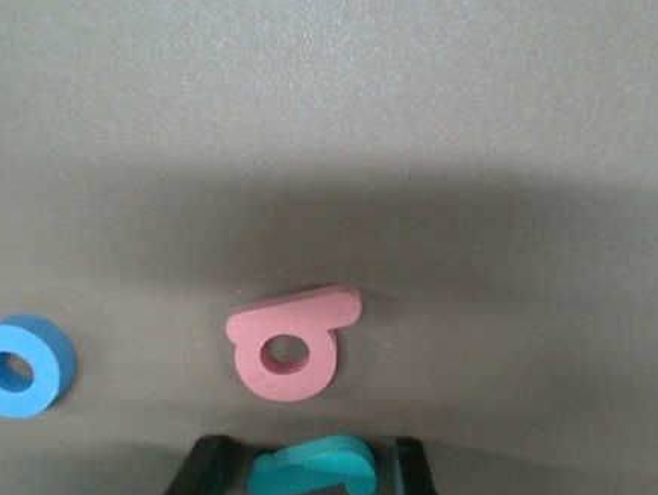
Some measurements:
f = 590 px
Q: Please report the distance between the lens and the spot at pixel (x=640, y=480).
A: 15.3 cm
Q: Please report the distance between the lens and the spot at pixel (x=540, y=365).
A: 14.7 cm
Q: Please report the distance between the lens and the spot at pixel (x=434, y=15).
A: 13.0 cm
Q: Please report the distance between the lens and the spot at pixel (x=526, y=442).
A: 15.2 cm
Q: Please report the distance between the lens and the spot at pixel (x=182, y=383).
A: 15.3 cm
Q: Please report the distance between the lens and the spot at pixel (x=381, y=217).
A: 14.1 cm
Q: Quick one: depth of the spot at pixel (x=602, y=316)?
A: 14.4 cm
